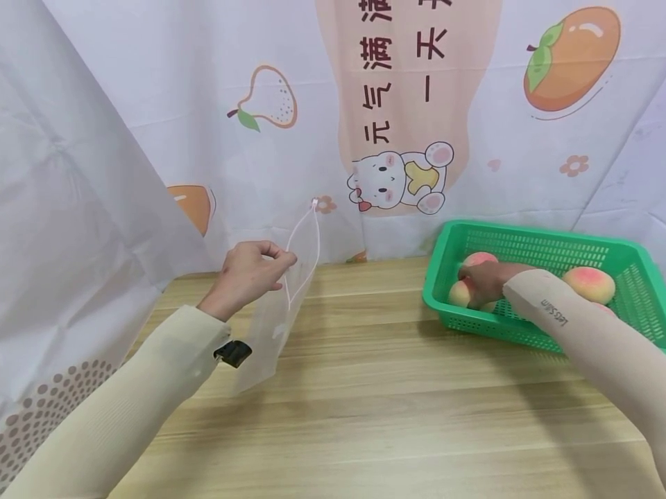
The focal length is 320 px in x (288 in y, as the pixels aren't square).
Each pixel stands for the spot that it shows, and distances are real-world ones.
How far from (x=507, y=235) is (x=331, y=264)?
382 mm

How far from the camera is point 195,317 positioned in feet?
1.088

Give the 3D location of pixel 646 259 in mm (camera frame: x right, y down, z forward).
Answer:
(518, 19, 483)

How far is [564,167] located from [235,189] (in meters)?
0.607

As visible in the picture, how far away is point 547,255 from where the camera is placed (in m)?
0.605

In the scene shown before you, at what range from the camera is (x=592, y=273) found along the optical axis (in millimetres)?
510

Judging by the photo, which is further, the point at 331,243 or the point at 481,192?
the point at 331,243

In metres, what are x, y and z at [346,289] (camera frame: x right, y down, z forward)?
(0.028, 0.093, 0.665)

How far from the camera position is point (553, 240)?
593 mm

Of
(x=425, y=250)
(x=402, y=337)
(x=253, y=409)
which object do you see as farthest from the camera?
(x=425, y=250)

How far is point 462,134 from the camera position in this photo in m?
0.514

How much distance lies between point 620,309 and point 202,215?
29.15 inches

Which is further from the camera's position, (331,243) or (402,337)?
(331,243)

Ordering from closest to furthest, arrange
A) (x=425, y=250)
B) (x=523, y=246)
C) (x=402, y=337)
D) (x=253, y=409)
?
(x=253, y=409)
(x=402, y=337)
(x=523, y=246)
(x=425, y=250)

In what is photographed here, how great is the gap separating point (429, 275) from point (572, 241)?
1.008 feet

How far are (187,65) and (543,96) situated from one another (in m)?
0.515

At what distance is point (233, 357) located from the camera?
1.207 feet

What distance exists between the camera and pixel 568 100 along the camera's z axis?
0.474 meters

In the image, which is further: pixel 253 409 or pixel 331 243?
pixel 331 243

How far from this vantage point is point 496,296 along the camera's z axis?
1.463 ft

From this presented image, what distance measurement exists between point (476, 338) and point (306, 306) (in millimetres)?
327

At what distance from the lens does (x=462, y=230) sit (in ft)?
2.086

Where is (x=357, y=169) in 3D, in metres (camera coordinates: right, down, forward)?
(0.045, -0.162, 0.583)
